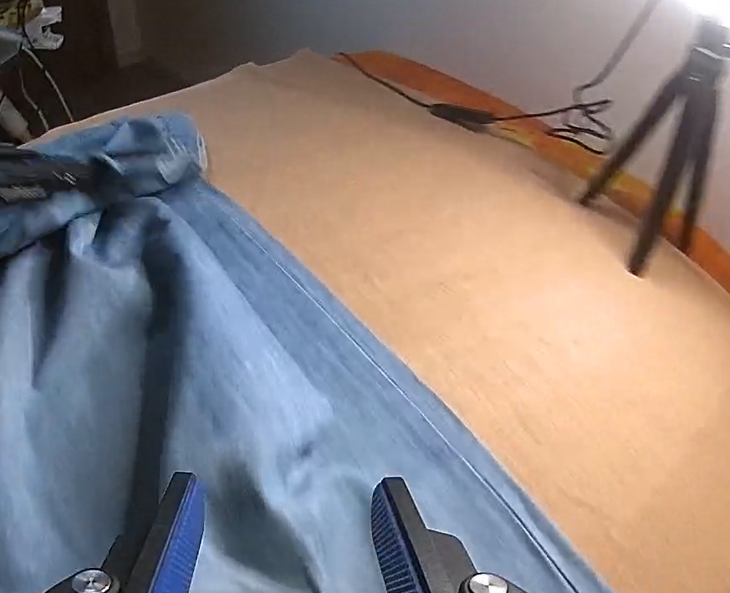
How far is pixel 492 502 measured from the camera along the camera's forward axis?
216 millimetres

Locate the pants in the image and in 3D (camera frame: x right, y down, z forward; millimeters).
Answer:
(191, 374), at (-84, 37, 242)

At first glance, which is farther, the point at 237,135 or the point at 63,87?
the point at 63,87

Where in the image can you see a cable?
[487,114]

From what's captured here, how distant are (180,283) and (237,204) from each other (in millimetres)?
96

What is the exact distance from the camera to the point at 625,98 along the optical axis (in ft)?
1.486

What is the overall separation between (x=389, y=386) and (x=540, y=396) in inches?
3.49

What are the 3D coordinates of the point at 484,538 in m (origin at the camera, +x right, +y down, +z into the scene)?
(0.055, 0.102, 0.204)

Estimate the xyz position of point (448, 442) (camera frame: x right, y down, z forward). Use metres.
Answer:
(0.040, 0.067, 0.236)

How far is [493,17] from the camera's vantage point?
1.752 feet

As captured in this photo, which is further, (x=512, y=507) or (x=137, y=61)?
(x=137, y=61)

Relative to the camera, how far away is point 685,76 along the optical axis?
30.9 cm

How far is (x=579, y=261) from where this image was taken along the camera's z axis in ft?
1.202

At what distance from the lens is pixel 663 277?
37.0 centimetres

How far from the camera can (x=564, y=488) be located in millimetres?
235

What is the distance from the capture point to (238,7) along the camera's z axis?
3.115 feet

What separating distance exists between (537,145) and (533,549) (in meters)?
0.411

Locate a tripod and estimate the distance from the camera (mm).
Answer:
(678, 148), 330 mm

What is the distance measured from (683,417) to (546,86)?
392 millimetres

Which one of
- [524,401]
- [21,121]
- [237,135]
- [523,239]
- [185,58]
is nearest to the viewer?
[524,401]
